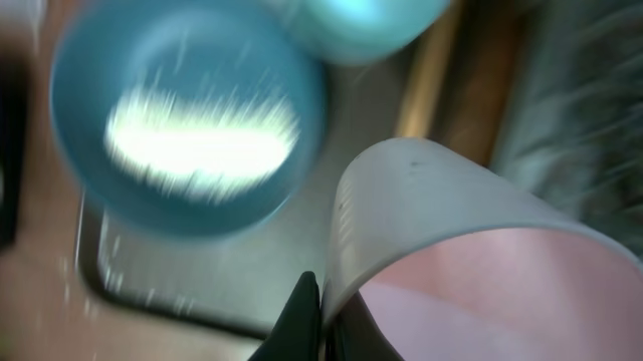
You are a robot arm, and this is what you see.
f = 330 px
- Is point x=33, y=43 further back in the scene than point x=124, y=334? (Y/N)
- N.
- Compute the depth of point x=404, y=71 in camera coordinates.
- 27.9 centimetres.
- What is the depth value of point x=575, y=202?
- 28.5 centimetres.
